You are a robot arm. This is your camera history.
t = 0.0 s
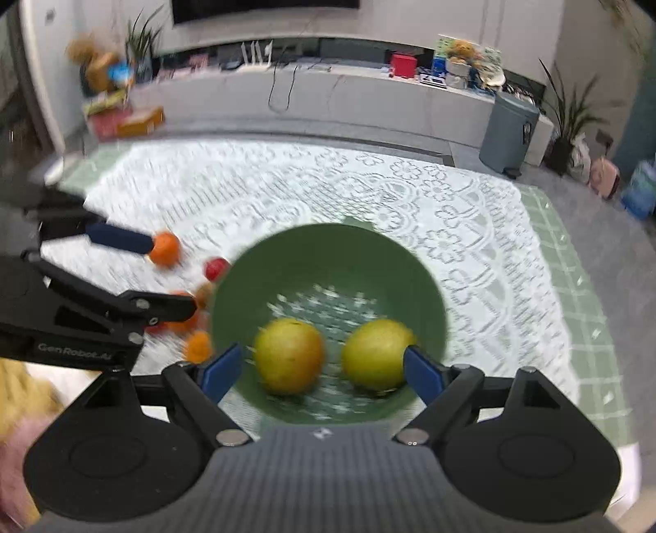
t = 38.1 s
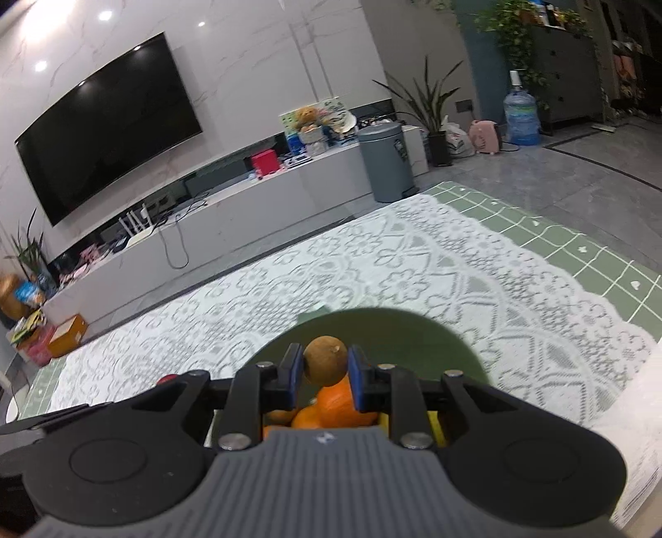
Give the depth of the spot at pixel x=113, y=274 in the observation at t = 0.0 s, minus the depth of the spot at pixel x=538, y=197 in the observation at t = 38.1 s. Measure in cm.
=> -85.2
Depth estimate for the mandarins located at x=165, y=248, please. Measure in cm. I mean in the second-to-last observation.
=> 35.5
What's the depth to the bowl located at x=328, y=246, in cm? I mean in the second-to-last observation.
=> 31.7
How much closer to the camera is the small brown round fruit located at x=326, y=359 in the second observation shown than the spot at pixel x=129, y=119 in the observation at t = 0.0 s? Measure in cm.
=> 152.2
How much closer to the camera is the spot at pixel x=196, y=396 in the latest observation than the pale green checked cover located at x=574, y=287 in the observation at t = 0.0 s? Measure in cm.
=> 28.3
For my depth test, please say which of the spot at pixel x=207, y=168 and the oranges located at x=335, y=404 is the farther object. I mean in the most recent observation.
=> spot at pixel x=207, y=168
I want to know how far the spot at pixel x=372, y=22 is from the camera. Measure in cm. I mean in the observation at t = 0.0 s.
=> 130.7
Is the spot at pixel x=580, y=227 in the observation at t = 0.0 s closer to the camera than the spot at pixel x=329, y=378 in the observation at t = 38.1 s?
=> nope
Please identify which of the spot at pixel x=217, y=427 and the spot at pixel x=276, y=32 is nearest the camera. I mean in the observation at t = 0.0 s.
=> spot at pixel x=217, y=427
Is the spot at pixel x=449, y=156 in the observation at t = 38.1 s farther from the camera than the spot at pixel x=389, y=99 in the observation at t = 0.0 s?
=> yep
